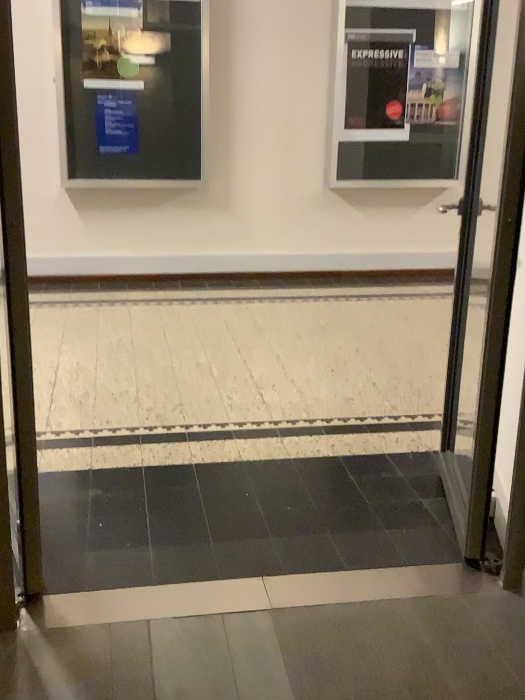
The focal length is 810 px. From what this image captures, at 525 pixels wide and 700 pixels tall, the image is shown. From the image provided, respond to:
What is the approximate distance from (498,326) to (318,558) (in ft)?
3.01

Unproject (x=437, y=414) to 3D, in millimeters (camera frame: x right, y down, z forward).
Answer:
(801, 292, 3760)

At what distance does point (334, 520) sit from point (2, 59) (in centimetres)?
184

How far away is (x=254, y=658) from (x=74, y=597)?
0.57m

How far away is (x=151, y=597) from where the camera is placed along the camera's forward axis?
239cm

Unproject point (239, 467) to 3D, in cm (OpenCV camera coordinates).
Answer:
(-9, 46, 323)

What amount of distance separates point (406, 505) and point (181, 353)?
1884 millimetres

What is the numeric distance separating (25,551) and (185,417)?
1.42 meters

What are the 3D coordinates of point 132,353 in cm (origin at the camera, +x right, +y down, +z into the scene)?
(-72, 2, 450)

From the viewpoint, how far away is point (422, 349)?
4653 mm

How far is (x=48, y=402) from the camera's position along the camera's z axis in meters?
3.80

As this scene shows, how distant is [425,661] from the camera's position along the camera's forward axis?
2.17 metres

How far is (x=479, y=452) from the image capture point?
99.8 inches

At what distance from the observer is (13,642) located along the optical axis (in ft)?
7.15

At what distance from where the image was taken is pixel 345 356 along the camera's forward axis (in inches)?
177

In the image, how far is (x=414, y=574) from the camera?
8.31ft

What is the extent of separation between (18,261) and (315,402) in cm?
207

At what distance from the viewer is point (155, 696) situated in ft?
6.60
